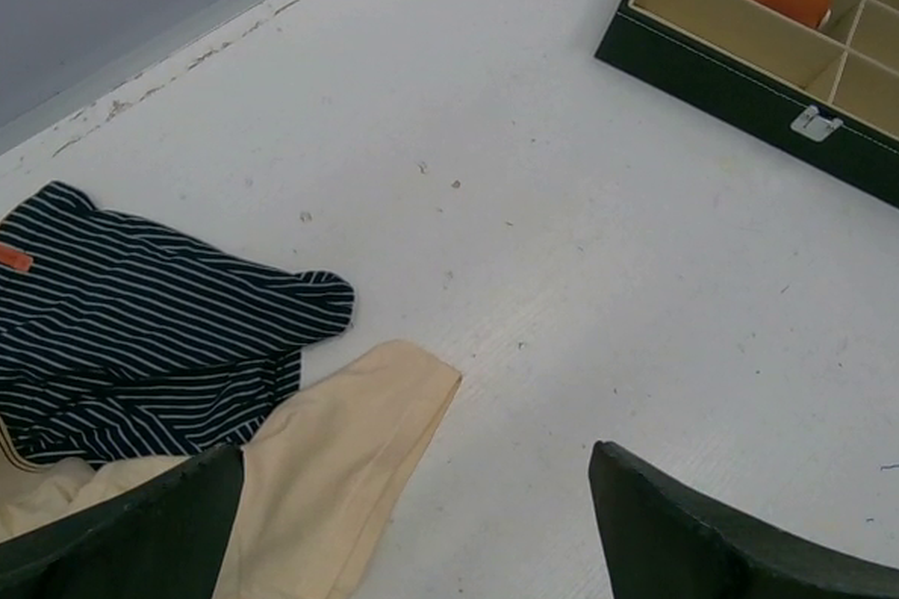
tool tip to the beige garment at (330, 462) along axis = 100 mm
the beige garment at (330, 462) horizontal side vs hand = Left
